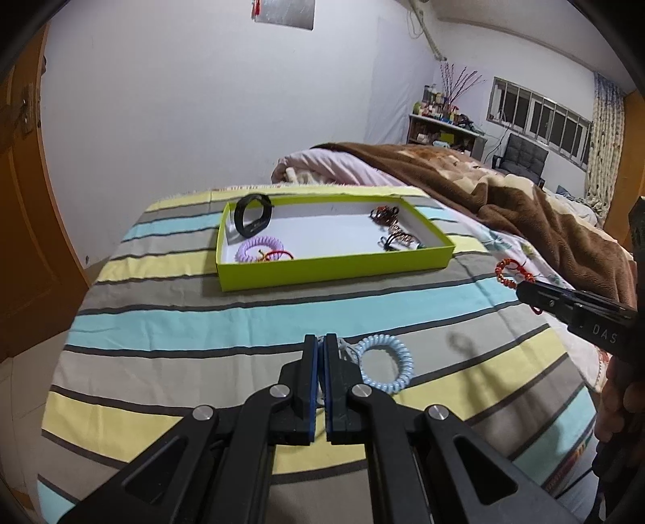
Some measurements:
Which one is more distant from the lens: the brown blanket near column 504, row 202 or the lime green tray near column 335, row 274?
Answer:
The brown blanket.
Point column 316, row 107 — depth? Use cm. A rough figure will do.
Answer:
132 centimeters.
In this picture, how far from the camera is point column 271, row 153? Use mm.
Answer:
1329 millimeters.
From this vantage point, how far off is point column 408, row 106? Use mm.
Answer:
1867 millimeters.
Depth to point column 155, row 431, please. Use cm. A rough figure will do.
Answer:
12 centimeters.
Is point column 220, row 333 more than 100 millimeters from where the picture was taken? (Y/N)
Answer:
Y.
